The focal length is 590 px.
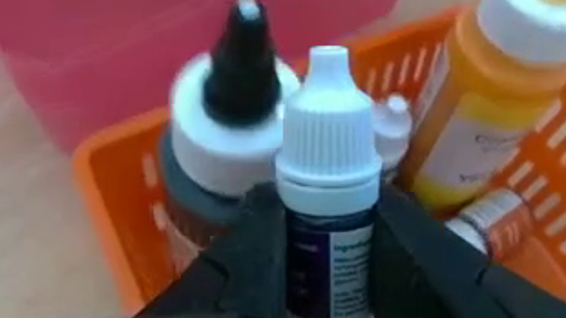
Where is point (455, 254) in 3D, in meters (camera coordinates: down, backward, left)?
(0.012, -0.079, -0.022)

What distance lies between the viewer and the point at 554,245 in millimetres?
210

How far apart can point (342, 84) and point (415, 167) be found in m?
0.110

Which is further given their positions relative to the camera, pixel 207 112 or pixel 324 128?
pixel 207 112

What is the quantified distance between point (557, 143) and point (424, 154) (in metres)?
0.047

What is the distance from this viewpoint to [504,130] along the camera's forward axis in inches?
6.50

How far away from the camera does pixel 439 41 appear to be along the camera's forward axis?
0.649 feet

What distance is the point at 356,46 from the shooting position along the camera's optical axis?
182 mm

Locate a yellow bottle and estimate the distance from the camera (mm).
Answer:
(515, 88), 150 mm

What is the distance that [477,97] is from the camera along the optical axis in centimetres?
15.8

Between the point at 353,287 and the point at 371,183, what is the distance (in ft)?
0.055

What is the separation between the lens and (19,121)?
22.0 centimetres

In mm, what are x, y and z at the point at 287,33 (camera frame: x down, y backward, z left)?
(-48, -221, -2)

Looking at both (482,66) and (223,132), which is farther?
(482,66)

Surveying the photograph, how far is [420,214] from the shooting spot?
94 millimetres

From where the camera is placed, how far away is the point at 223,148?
10.9 cm

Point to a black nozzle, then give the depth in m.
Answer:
[243,72], 0.101 m

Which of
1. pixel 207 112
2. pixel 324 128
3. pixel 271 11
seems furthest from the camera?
pixel 271 11

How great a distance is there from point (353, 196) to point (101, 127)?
12.0 cm

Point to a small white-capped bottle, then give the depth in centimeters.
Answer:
(327, 198), 9.3 centimeters
